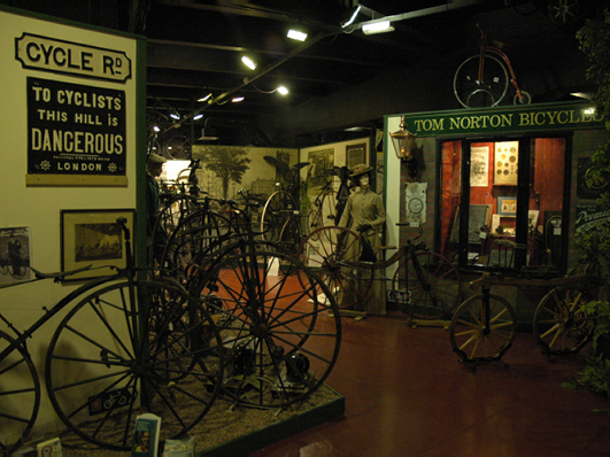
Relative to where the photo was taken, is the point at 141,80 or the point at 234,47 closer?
the point at 141,80

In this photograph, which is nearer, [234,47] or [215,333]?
[215,333]

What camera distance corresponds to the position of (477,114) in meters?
5.69

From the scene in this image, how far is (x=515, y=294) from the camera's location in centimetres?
549

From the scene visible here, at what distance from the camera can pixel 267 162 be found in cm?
1057

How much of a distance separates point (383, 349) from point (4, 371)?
11.4ft

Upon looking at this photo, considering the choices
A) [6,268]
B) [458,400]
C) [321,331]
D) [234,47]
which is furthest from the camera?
[234,47]

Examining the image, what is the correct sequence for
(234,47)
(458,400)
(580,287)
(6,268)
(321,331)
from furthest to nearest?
(234,47), (321,331), (580,287), (458,400), (6,268)

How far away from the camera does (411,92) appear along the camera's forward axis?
319 inches

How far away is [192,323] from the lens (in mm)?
3536

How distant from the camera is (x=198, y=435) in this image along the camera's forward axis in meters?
2.93

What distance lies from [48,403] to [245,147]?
808 cm

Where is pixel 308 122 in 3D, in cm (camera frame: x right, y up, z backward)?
(8, 259, -1139)

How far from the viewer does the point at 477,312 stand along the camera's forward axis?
19.0ft

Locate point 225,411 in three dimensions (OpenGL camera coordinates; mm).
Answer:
(-557, -1287, -3280)

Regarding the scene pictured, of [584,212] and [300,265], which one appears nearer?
[300,265]

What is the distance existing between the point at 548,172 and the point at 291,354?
13.3 feet

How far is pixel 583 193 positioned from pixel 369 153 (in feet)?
13.1

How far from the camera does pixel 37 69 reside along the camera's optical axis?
2.78m

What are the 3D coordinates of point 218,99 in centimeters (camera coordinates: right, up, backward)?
(-191, 287, -1037)

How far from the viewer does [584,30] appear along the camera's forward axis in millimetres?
4091

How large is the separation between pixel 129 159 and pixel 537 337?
406 cm

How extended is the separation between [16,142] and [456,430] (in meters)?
3.41
